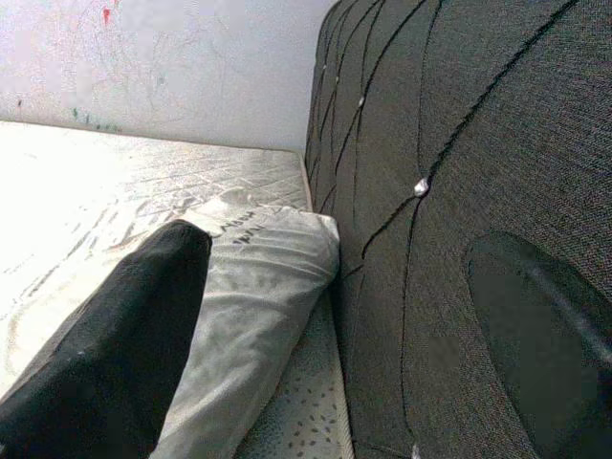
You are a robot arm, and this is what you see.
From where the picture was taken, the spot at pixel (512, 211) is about 0.211 m away.
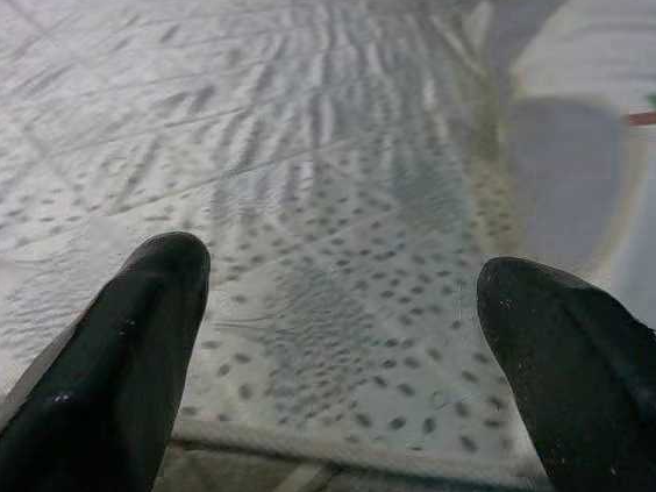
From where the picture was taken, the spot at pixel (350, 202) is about 0.373 m away.
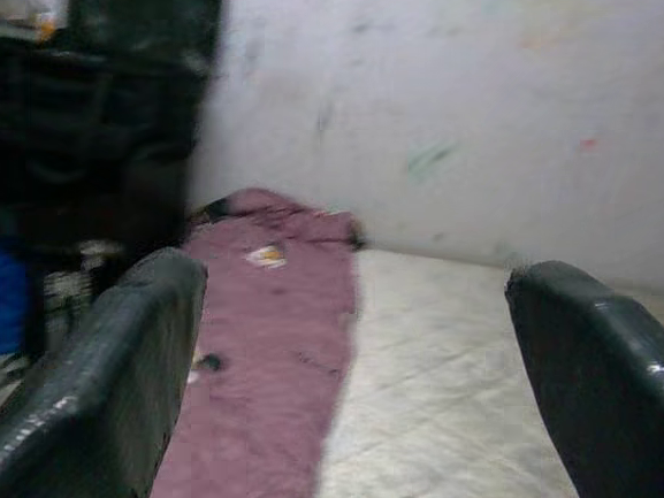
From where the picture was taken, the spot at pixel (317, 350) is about 0.823 m away.
